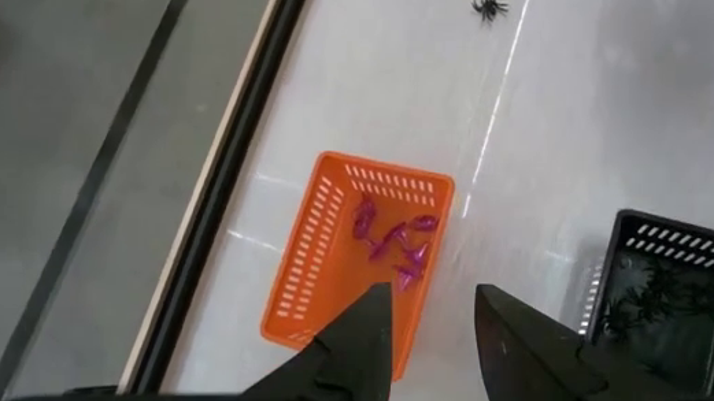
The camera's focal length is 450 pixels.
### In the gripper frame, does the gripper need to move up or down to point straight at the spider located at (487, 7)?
It's up.

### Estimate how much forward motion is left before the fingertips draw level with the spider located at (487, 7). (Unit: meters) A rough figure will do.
Estimated 0.38 m.

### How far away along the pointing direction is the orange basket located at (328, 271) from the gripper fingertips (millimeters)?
254 mm.

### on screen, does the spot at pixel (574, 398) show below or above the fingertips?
The spot at pixel (574, 398) appears below the fingertips in the camera image.

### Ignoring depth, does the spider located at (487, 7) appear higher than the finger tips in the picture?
Yes.

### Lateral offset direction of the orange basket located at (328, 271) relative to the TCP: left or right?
The answer is left.

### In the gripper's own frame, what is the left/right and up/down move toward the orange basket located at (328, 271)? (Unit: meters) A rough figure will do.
Go 0.07 m left and 0.11 m down.

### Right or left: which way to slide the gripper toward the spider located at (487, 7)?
Hmm, right.

